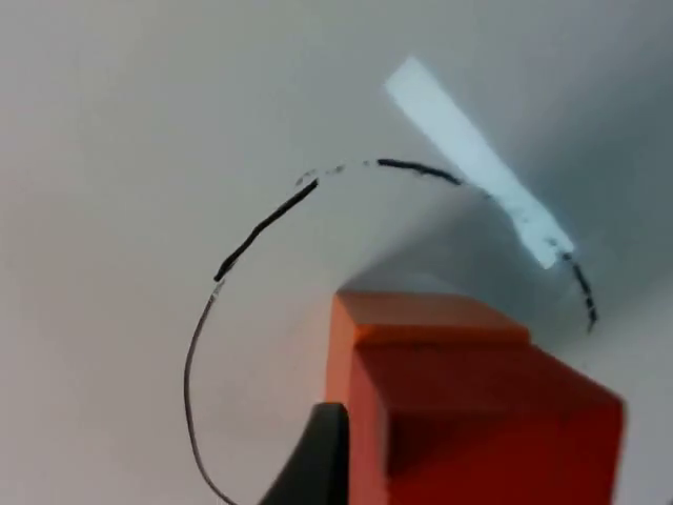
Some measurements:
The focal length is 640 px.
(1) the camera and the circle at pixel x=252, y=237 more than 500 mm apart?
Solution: nope
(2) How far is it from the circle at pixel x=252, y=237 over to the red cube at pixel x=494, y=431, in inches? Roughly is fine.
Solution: The 3D distance between the circle at pixel x=252, y=237 and the red cube at pixel x=494, y=431 comes to 4 in.
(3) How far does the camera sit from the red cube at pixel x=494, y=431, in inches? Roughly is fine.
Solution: Seen from the camera, the red cube at pixel x=494, y=431 lies at a depth of 5 in.
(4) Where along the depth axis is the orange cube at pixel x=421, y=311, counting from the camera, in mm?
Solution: The camera is separated from the orange cube at pixel x=421, y=311 by 190 mm.
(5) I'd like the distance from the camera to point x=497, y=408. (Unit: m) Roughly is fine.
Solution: The depth of point x=497, y=408 is 0.13 m.
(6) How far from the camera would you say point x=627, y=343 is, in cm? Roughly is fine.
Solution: Point x=627, y=343 is at a depth of 24 cm.
